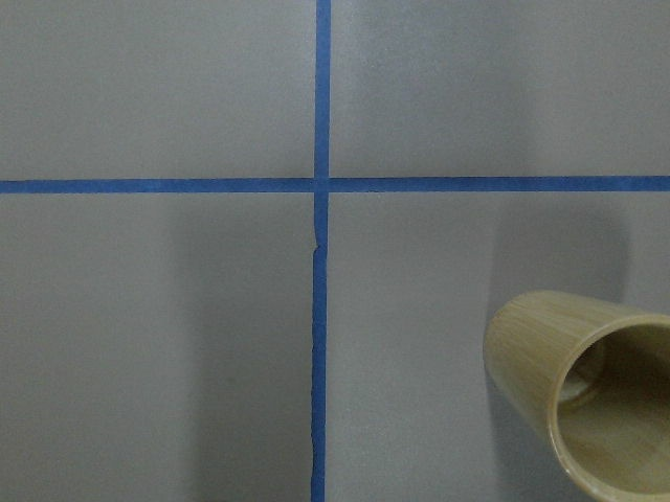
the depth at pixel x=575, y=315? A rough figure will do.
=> Approximately 24 cm.
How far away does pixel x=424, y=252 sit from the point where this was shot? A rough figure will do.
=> Approximately 33 cm.
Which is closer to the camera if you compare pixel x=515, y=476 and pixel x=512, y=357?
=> Pixel x=512, y=357.
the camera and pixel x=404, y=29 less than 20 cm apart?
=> No.
